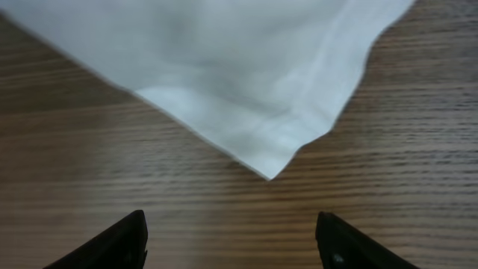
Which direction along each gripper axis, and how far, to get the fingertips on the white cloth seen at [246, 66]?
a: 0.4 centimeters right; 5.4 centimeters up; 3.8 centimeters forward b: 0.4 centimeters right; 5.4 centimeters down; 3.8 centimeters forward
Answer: a
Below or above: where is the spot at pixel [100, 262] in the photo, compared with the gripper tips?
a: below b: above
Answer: a
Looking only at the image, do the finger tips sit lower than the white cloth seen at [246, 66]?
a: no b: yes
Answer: b
